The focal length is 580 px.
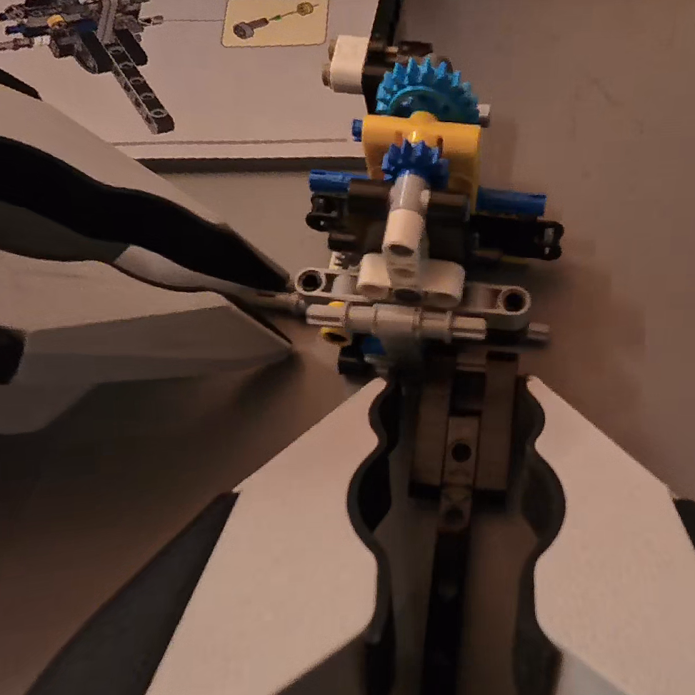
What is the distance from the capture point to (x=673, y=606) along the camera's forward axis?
6.3 centimetres

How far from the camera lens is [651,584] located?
67 mm

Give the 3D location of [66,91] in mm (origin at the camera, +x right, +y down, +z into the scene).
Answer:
(-88, -80, 225)

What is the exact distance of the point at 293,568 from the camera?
7.9cm

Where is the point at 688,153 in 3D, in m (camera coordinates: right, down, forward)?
(0.109, -0.061, 0.175)

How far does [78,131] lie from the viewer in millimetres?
155

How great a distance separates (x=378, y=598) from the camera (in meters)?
0.072

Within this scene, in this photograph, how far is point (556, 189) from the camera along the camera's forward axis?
0.587 feet

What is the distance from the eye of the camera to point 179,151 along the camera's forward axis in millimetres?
206

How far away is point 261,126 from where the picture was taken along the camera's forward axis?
8.06 inches

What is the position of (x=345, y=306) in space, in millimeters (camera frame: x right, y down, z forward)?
(1, -8, 131)

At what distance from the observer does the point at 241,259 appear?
0.164m
